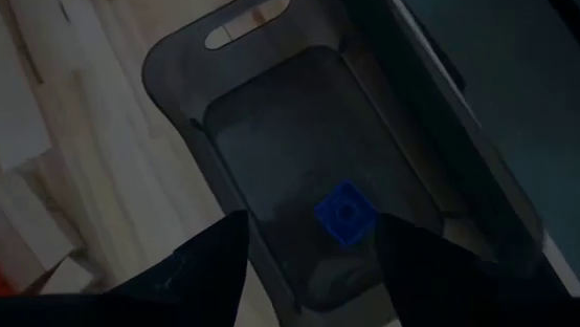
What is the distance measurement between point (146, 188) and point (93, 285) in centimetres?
7.6

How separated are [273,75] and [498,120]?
173 millimetres

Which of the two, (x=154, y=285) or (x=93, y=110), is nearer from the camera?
(x=154, y=285)

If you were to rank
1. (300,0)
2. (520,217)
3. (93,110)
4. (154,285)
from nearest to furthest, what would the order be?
1. (154,285)
2. (520,217)
3. (300,0)
4. (93,110)

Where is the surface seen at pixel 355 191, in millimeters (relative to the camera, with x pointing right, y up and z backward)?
(43, -18, -222)

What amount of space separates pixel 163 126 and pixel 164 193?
0.171ft

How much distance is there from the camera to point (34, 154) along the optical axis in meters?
0.26

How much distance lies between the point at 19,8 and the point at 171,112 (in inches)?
8.34

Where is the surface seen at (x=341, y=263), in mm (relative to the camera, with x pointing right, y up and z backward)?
(37, -71, -240)

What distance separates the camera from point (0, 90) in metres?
0.27

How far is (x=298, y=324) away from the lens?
233 mm

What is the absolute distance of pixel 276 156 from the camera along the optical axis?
25.2cm

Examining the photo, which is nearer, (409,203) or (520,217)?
(520,217)

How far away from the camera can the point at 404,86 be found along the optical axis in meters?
0.24

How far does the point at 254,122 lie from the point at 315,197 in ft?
0.24

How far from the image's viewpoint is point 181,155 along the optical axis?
0.26 meters

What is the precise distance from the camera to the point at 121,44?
0.27 m

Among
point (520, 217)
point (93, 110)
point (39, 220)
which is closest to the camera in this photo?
point (520, 217)

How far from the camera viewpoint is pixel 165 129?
261 millimetres

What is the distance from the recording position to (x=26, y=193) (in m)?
0.24

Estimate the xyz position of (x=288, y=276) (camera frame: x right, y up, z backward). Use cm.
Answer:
(-0.1, -7.9, -23.7)

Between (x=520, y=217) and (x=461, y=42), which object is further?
(x=461, y=42)

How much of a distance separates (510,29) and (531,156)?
0.334 ft
